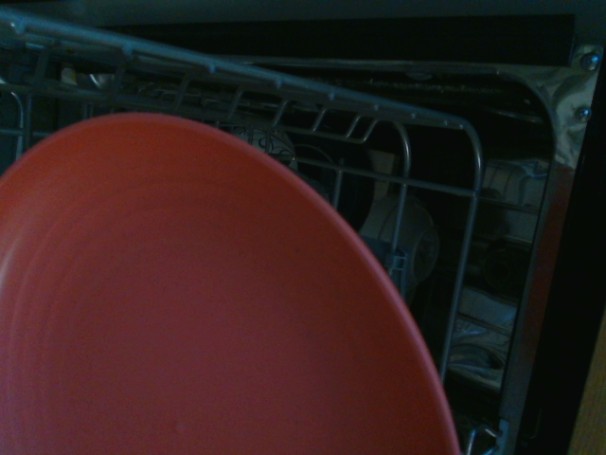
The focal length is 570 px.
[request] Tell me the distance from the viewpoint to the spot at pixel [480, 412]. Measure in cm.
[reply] Maybe 34.8 centimeters.
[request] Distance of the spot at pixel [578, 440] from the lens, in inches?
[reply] The spot at pixel [578, 440] sits about 11.3 inches away.
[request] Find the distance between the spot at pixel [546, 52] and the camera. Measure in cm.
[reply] It's 29.5 centimeters away.
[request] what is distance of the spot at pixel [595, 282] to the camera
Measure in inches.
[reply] Somewhere near 11.0 inches.
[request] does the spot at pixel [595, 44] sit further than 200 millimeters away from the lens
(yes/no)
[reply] yes
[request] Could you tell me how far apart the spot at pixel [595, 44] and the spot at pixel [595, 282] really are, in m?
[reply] Looks like 0.117 meters.
